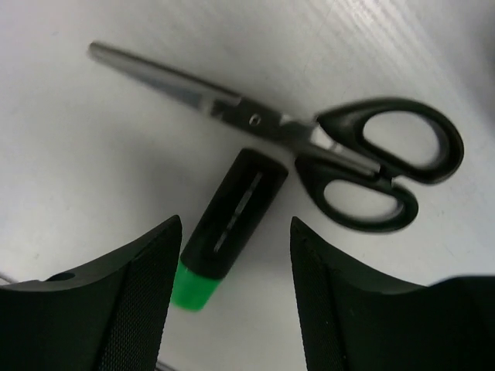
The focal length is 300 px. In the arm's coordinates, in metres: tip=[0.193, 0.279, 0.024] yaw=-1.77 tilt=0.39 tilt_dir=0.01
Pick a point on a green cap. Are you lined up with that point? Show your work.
Green cap: at (195, 289)
Spot straight below the gripper: (234, 223)
Offset right in the picture: about -0.022 m
Offset up in the picture: about -0.042 m
Picture right, in the arm's axes = (cos(yaw), sin(yaw)) = (cos(-1.77), sin(-1.77)) = (-0.198, -0.980)
Picture up, in the arm's axes = (-sin(yaw), cos(yaw)) = (0.980, -0.198)
Move = offset right * picture right + offset up * picture up = -0.022 * (-0.198, -0.980) + (-0.042) * (0.980, -0.198) = (-0.037, 0.030) m
Target = tip + move = (0.193, 0.279) + (-0.037, 0.030) = (0.156, 0.309) m
Length of the move = sqrt((-0.037)^2 + 0.030^2) = 0.048 m
Lined up (within 0.02 m)? 0.048 >= 0.02, so no
